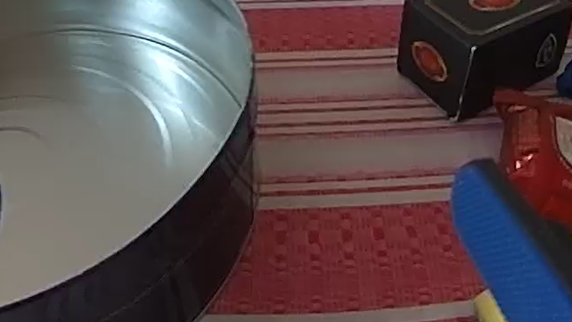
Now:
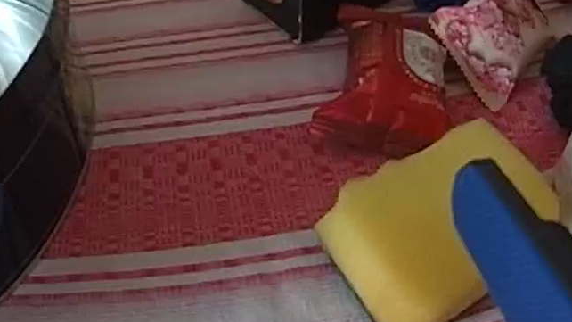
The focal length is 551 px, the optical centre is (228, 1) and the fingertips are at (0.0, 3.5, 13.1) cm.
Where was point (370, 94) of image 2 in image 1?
[527, 178]
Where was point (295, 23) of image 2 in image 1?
[455, 102]
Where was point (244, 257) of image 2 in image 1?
out of view
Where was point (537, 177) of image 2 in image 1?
out of view
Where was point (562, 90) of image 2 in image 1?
out of view
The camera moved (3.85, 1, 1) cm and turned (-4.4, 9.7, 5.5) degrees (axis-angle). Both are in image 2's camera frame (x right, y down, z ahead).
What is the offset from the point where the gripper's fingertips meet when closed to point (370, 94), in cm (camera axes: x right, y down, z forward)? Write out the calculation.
Match in image 1: (527, 178)
Lens distortion: too large to triangulate
Estimated depth ≈ 20.3 cm
Right of the camera ≈ 5.4 cm
Down from the camera ≈ 3.5 cm
Offset = (right, down, depth) − fingertips = (5.4, 3.5, 20.3) − (0.0, 3.5, 13.1) = (5.4, 0.0, 7.2) cm
Would the fingertips close on that exact spot? no
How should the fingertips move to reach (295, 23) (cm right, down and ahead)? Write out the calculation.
Match in image 1: (455, 102)
Lens distortion: too large to triangulate
Estimated depth ≈ 25.8 cm
Right of the camera = (x − centre x) × depth ÷ focal length = (295 − 228) × 25.8 ÷ 551 = 3.1 cm
Down from the camera = (y − centre y) × depth ÷ focal length = (23 − 1) × 25.8 ÷ 551 = 1.0 cm
Offset = (right, down, depth) − fingertips = (3.1, 1.0, 25.8) − (0.0, 3.5, 13.1) = (3.1, -2.5, 12.7) cm
Would the fingertips close on that exact spot? no
